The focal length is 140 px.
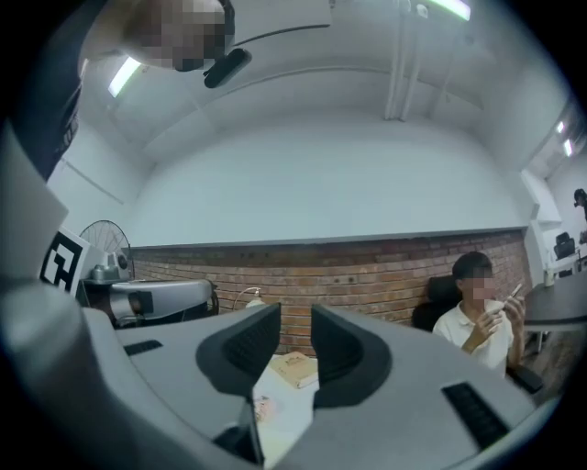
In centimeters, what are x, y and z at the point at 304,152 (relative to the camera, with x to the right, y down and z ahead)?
(6.9, -68.1, 103.4)

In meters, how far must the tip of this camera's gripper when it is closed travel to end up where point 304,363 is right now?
0.665

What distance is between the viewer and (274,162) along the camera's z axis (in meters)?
1.049

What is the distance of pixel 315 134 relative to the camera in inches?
43.74

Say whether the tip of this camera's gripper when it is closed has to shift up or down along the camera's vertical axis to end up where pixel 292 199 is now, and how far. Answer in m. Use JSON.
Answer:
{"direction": "up", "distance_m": 0.288}

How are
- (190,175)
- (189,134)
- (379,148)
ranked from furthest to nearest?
(189,134)
(190,175)
(379,148)

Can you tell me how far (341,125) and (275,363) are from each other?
1.884m

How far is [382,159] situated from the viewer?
893 mm

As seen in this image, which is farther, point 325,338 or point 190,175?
point 190,175

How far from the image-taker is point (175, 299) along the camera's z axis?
0.101 m

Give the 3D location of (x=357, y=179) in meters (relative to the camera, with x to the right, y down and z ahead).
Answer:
(0.420, -0.384, 0.859)

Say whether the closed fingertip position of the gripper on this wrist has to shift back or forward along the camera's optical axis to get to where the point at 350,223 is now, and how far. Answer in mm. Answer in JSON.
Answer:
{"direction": "forward", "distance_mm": 649}

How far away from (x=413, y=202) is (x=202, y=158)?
210.2 cm

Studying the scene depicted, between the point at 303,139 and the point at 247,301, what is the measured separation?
4.576 feet

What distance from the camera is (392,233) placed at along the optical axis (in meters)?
0.691

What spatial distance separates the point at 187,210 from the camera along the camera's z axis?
3.459 feet

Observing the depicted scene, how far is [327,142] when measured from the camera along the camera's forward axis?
1.041 meters

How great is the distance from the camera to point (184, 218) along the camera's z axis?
1026 mm

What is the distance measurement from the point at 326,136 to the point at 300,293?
1303 mm

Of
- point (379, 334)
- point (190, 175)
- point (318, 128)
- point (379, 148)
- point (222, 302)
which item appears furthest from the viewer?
point (190, 175)

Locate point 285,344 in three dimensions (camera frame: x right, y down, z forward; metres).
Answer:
(-0.059, 0.643, 0.692)

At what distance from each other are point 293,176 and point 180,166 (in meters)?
1.676

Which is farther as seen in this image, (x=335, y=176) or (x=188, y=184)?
(x=188, y=184)

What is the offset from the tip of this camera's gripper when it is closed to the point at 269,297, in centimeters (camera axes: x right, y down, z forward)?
(-15.9, 33.6, 71.0)

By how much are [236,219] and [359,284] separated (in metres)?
0.890

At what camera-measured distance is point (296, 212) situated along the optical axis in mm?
842
